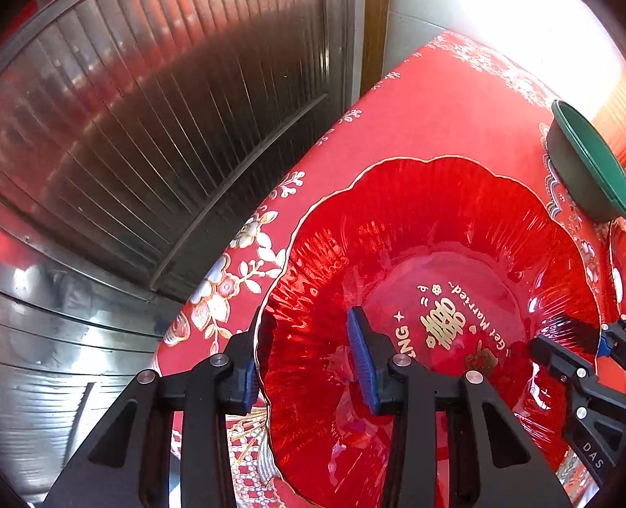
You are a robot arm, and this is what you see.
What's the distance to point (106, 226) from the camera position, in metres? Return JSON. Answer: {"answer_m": 0.223}
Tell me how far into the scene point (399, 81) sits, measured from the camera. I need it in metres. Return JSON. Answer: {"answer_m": 0.199}
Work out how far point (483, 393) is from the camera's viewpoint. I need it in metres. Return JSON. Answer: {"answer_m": 0.053}
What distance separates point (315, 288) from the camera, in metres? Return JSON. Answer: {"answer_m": 0.117}
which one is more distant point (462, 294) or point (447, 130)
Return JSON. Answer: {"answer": "point (447, 130)"}
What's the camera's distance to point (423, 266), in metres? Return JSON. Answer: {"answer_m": 0.136}
